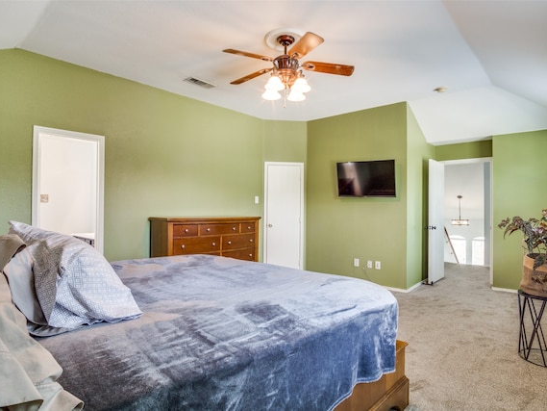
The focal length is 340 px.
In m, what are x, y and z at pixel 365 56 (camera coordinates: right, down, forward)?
(0.87, -1.40, 3.13)

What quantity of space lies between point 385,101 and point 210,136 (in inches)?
97.0

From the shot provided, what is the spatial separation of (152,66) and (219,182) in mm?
1826

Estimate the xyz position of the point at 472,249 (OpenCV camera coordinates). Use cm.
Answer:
(560, 124, 929)

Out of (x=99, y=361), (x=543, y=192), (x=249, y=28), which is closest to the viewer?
(x=99, y=361)

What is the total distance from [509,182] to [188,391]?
203 inches

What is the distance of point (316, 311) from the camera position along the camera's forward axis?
4.57 feet

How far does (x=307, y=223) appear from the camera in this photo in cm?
566

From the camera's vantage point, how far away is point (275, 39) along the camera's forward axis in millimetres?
2833

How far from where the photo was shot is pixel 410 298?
427cm

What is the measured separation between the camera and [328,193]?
5407mm

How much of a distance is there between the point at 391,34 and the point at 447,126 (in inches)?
110

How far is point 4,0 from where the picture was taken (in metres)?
2.25

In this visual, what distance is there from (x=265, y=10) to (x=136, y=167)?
2.41m

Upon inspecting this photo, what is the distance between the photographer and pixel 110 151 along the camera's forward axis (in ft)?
12.4

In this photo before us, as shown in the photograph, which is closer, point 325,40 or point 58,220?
point 325,40

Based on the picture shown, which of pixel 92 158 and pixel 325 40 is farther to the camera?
pixel 92 158

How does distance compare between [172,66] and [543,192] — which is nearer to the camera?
[172,66]

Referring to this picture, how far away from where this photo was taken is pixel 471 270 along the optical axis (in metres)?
6.11

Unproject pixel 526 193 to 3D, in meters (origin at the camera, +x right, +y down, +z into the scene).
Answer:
(3.43, -0.16, 4.45)

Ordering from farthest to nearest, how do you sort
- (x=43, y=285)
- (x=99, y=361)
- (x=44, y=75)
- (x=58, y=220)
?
(x=58, y=220) → (x=44, y=75) → (x=43, y=285) → (x=99, y=361)

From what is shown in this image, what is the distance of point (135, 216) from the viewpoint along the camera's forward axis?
3.99m

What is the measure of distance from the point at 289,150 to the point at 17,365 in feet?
16.9
